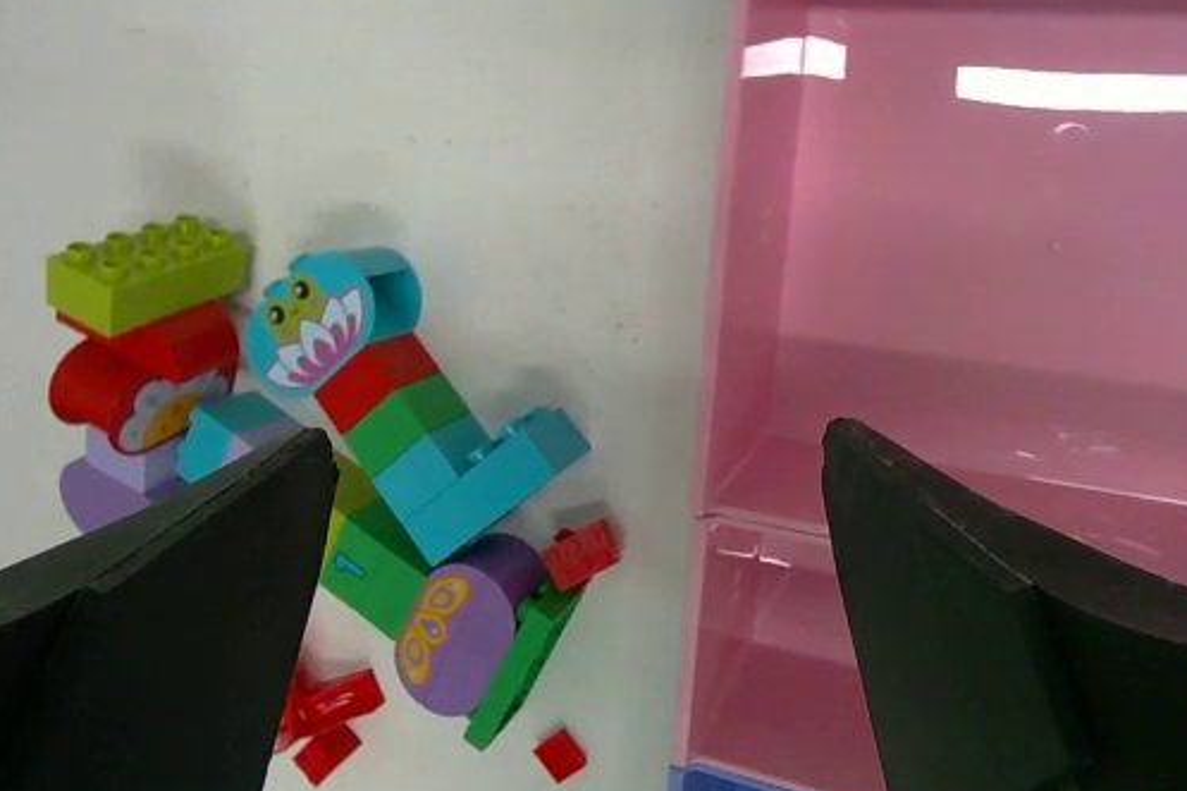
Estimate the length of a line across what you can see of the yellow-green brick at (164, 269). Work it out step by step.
Actual size ≈ 7.1 cm
Endpoints: (48, 302), (246, 247)
Size in pixels = √((246 − 48)² + (302 − 247)²) = 205 px
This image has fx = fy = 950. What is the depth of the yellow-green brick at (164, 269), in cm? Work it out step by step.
Depth = focal length × actual size ÷ size in pixels = 950 × 7.1 ÷ 205 = 32.9 cm
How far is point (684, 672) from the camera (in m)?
0.255
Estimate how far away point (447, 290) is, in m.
0.352
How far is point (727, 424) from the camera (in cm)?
25.9
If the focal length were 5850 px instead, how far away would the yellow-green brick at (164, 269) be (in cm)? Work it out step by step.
Depth = focal length × actual size ÷ size in pixels = 5850 × 7.1 ÷ 205 = 202.6 cm
